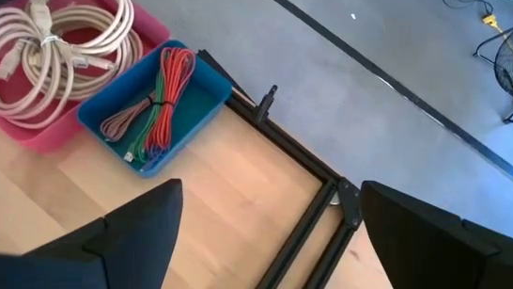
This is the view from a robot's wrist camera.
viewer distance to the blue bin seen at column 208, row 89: 489 millimeters
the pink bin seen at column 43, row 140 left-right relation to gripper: left
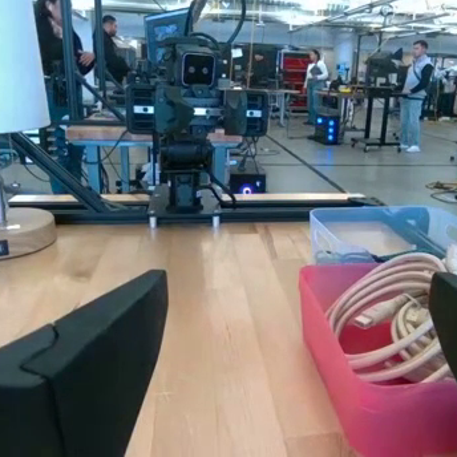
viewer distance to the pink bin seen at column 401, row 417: 288 millimeters
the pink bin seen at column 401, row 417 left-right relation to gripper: right
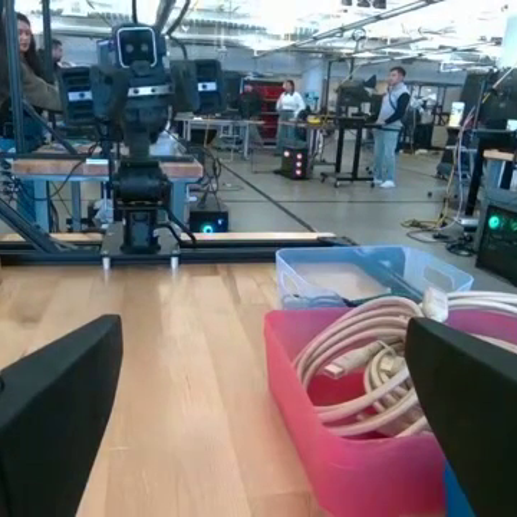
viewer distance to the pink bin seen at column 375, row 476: 288 millimeters
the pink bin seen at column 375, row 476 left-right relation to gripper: right
